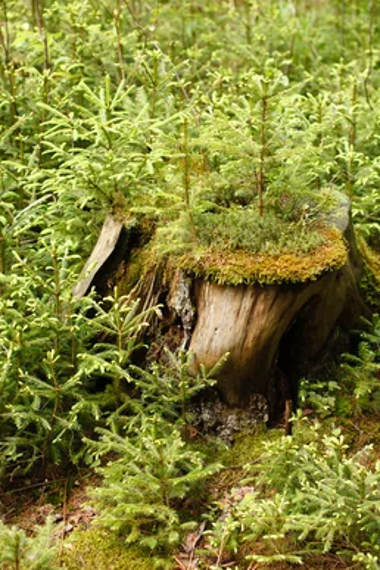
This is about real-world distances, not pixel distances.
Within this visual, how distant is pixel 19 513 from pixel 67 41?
13.3ft

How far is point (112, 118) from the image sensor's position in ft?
17.3

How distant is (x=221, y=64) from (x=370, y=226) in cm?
257

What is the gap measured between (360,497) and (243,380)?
0.96m

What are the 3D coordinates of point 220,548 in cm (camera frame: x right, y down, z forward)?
(15, 129, 386)

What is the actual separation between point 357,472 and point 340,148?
2568mm

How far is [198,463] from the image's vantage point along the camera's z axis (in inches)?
160

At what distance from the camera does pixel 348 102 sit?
19.3 ft

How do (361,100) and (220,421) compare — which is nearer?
(220,421)

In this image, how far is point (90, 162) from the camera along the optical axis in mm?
4652

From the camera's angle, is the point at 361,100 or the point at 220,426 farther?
the point at 361,100

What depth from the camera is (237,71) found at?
7.37m

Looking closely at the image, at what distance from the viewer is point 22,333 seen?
4.45m

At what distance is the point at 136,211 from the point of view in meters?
4.52

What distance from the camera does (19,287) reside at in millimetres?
4456

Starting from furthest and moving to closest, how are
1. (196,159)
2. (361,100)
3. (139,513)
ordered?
(361,100)
(196,159)
(139,513)

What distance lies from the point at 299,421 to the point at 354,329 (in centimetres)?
86

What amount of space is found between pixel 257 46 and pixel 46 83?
2.54 m

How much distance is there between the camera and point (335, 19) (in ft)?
27.4

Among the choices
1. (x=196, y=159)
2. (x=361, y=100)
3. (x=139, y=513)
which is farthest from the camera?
(x=361, y=100)

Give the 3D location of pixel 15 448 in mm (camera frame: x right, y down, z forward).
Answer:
(-957, 893, 4313)

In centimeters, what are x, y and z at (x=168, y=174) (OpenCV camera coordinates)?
(-13, -67, 461)
